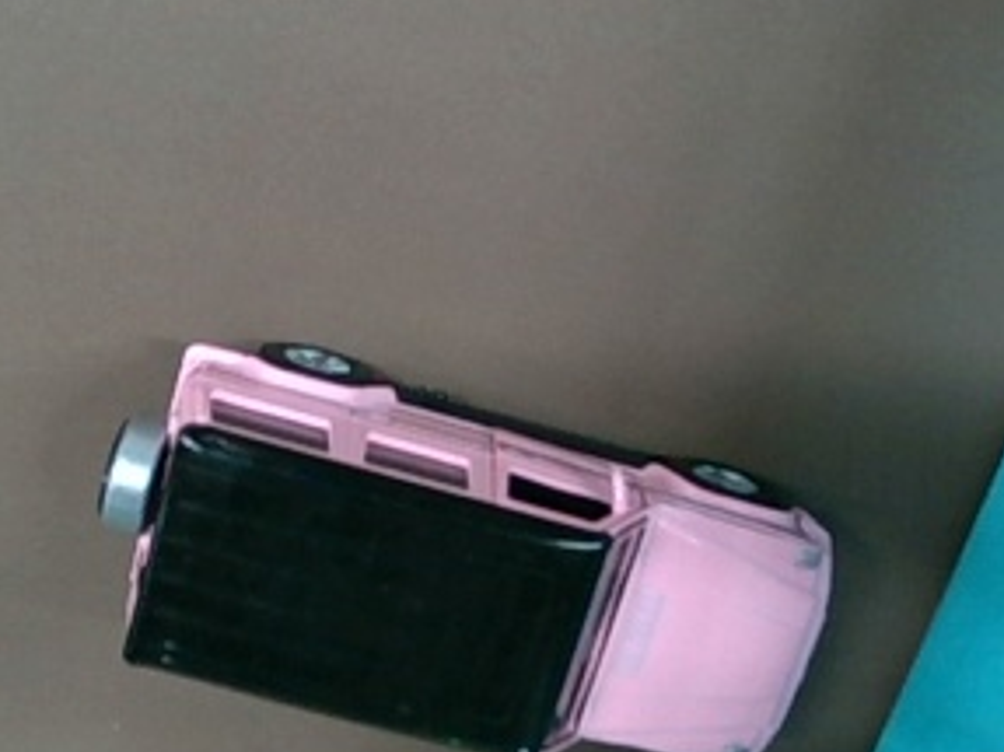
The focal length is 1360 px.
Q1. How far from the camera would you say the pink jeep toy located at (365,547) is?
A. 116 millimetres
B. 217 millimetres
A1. B

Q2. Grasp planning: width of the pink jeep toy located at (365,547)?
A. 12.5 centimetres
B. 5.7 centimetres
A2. B

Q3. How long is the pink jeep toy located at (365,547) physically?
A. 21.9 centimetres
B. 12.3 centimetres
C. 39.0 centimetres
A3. B

